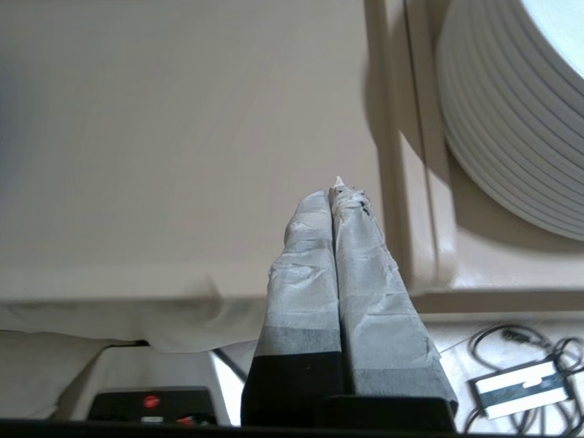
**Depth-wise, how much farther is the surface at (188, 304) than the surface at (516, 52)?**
84 mm

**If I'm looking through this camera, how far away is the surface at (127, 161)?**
295 mm

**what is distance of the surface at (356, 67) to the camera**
314 mm

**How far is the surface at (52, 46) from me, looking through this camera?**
323 mm

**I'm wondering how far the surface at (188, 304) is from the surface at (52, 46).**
244 mm

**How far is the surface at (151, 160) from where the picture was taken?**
294 mm

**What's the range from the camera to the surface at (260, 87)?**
311 mm

